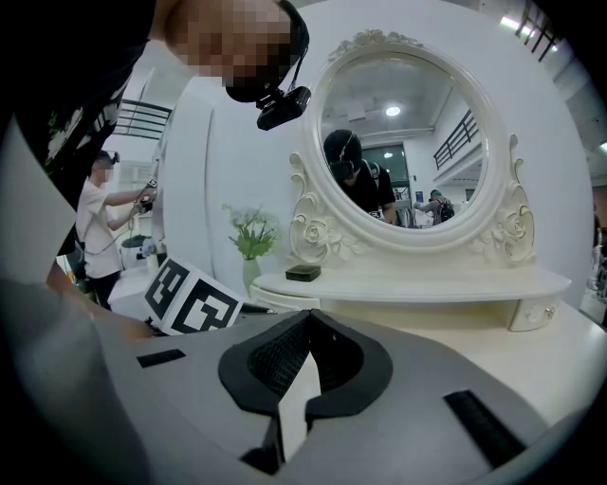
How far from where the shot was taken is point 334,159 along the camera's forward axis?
0.32 m

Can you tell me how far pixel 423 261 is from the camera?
254 millimetres

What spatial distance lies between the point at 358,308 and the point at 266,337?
0.899ft

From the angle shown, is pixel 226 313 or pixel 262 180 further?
pixel 262 180

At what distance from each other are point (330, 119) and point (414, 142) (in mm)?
227

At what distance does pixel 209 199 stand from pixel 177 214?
192mm

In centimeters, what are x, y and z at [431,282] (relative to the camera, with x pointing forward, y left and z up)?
(21.4, -23.6, -7.9)

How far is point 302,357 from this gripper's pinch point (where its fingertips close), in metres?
0.04

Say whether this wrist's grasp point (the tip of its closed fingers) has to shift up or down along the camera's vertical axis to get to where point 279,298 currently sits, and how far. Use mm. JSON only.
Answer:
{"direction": "down", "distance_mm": 69}

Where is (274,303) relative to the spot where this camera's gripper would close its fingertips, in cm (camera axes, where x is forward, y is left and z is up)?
(18.0, 6.0, -8.1)

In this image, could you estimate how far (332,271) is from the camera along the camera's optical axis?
13.31 inches

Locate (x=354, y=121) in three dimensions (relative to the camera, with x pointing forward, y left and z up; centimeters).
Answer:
(30.0, -12.6, 31.3)

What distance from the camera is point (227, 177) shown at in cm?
60.2

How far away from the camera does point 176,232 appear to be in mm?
588

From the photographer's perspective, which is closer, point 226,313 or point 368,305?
point 226,313

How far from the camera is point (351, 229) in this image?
0.32m

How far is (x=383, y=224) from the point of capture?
0.28 m

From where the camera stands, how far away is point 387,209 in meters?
0.29

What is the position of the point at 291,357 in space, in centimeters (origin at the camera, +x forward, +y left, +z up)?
(7.5, 0.9, -7.3)

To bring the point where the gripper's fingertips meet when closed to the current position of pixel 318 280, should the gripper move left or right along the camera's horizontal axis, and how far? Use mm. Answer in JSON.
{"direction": "right", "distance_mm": 32}

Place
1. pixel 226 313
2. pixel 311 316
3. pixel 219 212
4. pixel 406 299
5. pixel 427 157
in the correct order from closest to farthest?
pixel 311 316 → pixel 226 313 → pixel 406 299 → pixel 427 157 → pixel 219 212

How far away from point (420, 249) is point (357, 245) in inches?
5.41

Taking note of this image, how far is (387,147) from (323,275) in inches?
13.44

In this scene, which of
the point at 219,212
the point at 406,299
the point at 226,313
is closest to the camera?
the point at 226,313

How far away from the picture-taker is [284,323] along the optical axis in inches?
3.30

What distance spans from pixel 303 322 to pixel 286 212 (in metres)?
0.39
